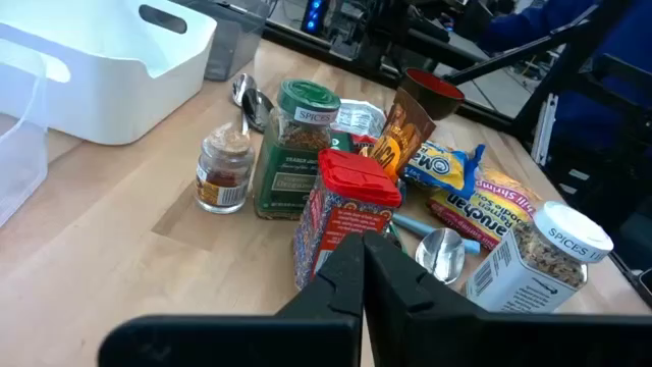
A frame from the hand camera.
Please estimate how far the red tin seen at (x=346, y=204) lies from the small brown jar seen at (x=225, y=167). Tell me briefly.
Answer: About 10.1cm apart.
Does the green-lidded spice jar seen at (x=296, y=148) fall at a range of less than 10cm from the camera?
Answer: nope
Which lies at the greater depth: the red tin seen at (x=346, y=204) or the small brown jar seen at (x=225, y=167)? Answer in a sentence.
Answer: That would be the small brown jar.
